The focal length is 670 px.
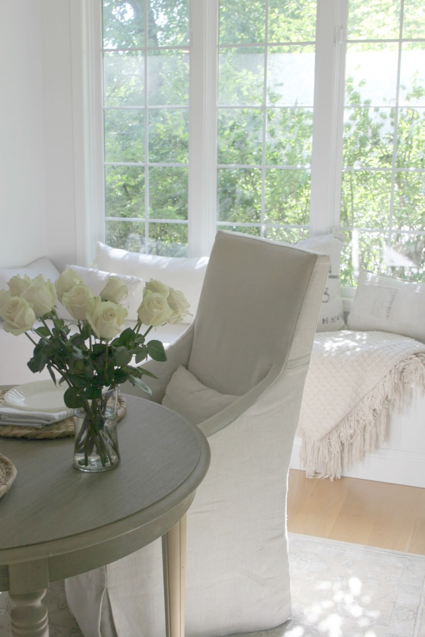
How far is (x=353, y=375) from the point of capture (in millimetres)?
2807

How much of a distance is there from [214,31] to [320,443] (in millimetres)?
2199

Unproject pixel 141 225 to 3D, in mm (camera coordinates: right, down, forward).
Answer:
(-409, -539, 3854)

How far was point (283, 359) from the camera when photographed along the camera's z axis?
5.64 ft

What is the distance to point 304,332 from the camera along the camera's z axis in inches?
67.7

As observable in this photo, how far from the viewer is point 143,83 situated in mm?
3691

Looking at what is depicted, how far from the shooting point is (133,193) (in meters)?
3.84

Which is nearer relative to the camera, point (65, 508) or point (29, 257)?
point (65, 508)

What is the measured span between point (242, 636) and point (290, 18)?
9.45ft

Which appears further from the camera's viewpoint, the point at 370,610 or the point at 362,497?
the point at 362,497

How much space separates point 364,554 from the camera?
2.26m

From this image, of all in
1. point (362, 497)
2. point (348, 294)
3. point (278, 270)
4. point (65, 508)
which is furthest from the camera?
point (348, 294)

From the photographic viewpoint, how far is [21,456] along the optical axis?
1.33 metres

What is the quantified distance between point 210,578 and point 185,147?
100 inches

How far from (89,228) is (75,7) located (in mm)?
1204

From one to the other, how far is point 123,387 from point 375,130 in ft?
6.76

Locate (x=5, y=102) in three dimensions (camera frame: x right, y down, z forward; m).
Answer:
(-1.08, -1.13, 3.47)

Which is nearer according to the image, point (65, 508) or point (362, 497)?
point (65, 508)

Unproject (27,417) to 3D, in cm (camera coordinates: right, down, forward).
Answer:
(-40, 22, 145)

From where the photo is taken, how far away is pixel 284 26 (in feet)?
11.2

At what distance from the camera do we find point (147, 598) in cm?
162

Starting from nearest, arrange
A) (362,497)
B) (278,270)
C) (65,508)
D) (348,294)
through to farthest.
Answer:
1. (65,508)
2. (278,270)
3. (362,497)
4. (348,294)

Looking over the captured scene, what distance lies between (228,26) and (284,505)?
2652 mm
